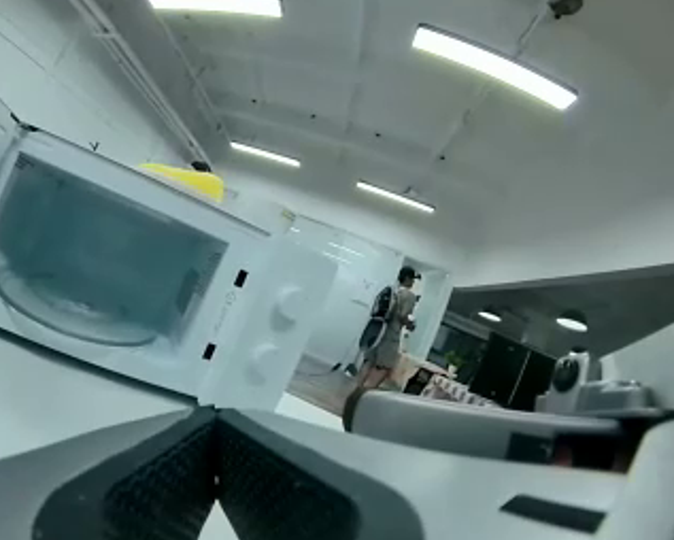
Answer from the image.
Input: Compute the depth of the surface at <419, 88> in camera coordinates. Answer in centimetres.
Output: 333.0 centimetres
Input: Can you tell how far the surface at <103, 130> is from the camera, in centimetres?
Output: 294.7 centimetres
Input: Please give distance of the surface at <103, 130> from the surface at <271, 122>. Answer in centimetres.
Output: 249.5 centimetres
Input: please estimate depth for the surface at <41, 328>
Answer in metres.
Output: 0.254 metres
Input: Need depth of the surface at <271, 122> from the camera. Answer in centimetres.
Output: 456.3 centimetres
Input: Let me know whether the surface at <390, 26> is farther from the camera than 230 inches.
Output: no
